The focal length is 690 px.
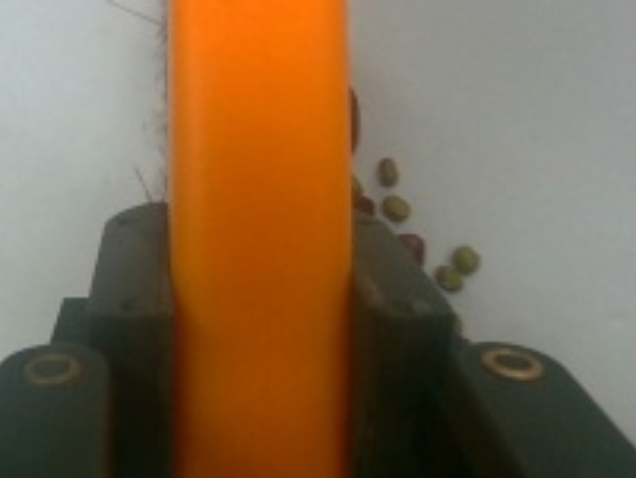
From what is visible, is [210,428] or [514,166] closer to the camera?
[210,428]

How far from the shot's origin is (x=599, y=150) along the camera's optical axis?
13.9 centimetres

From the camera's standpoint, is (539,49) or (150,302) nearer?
(150,302)

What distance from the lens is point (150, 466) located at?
7.2cm

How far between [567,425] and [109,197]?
0.114m

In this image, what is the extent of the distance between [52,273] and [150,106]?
0.045 metres

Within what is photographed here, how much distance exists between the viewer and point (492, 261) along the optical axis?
0.460 feet

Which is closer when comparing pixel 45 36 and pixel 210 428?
pixel 210 428

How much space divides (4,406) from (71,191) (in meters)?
0.101

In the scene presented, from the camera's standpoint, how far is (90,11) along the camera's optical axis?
15.6 centimetres

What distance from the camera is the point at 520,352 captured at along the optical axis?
7.8 cm

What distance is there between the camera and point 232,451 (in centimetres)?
7.5

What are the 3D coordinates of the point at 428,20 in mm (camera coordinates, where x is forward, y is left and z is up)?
(145, -21, 43)

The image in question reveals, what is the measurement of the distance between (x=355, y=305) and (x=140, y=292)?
2.4 cm

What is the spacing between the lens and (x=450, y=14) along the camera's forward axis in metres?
0.145

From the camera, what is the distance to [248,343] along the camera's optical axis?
7.6 cm

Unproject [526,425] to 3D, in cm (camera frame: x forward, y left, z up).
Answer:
(6.6, -1.8, -1.7)

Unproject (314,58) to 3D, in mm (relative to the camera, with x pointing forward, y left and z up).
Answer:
(76, 1, 19)

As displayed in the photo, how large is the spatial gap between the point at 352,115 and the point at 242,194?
0.247 ft

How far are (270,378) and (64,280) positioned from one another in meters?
0.093

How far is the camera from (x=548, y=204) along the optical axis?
14.0 cm
